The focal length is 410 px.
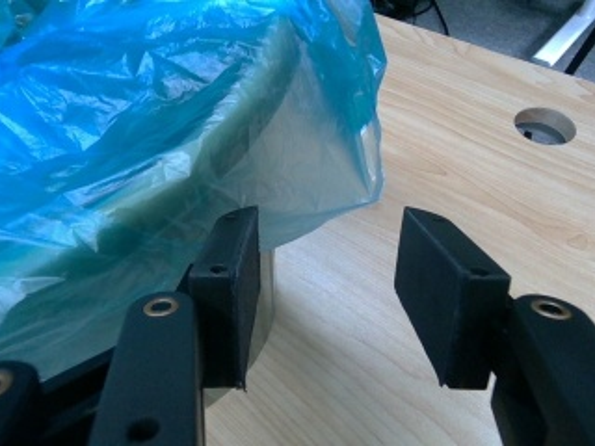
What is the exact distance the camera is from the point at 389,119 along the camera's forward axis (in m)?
0.38

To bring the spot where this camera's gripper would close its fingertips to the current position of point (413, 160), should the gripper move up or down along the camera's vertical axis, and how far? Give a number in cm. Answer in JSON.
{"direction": "up", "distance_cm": 6.0}

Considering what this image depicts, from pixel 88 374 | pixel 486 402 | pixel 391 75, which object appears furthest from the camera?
pixel 391 75

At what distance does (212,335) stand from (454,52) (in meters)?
0.45

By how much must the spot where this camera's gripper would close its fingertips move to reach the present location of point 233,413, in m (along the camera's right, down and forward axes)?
(-0.045, 0.107, 0.126)

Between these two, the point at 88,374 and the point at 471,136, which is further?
the point at 471,136

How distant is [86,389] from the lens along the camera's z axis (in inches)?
2.49

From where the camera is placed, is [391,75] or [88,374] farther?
[391,75]

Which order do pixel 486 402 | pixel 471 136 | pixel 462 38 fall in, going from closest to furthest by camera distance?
pixel 486 402 → pixel 471 136 → pixel 462 38

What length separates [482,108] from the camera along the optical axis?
0.38 meters

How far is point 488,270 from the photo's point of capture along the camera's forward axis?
73mm

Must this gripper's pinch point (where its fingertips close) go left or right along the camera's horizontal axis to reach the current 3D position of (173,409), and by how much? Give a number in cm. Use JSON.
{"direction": "left", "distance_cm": 2.2}

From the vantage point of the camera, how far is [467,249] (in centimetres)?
8.1

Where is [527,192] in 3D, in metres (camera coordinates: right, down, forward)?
(0.180, -0.024, 0.320)

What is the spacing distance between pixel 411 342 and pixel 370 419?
53 mm

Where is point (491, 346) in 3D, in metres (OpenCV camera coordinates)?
(0.035, 0.023, 0.074)

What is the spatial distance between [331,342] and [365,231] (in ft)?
0.30

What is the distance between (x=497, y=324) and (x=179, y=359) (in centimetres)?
5.5

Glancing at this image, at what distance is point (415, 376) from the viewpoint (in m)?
0.24

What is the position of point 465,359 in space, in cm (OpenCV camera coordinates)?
(3.1, 2.5, 7.6)

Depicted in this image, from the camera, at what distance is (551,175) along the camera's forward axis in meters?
0.33

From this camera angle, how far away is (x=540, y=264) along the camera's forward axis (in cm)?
28.2

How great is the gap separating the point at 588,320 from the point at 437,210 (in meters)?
0.26

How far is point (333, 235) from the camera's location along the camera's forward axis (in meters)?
0.31

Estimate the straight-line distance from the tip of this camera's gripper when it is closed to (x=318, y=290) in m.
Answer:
0.17

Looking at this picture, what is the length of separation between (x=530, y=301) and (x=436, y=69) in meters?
0.40

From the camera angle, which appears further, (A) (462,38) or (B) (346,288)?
(A) (462,38)
